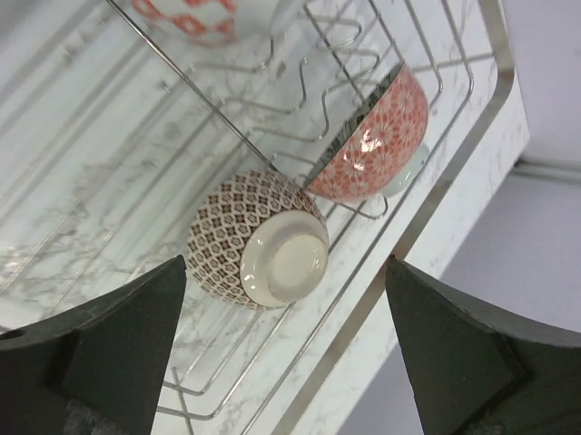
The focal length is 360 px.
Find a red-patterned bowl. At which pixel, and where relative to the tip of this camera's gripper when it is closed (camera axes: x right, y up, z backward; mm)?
(377, 140), offset (55, 67, -65)

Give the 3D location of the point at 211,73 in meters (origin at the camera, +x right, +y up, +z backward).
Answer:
(-0.059, 0.109, -0.267)

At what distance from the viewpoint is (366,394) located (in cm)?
55.9

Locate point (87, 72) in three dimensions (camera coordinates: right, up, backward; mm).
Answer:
(-128, 92, -223)

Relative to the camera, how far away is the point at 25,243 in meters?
0.228

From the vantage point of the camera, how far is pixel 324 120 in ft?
1.107

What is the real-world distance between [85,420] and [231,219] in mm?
169

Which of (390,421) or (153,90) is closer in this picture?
(153,90)

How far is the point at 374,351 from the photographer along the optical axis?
49.2 cm

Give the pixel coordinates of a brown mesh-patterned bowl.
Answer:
(259, 240)

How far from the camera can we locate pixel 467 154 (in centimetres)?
29.5

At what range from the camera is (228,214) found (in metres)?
0.243

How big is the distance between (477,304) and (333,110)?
277 mm

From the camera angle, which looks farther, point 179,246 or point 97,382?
point 179,246

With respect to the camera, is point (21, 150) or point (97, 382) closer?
point (97, 382)

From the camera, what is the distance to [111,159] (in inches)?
9.59

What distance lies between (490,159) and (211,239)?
18.88 inches

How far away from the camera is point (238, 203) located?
245mm

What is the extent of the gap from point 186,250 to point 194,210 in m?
0.034
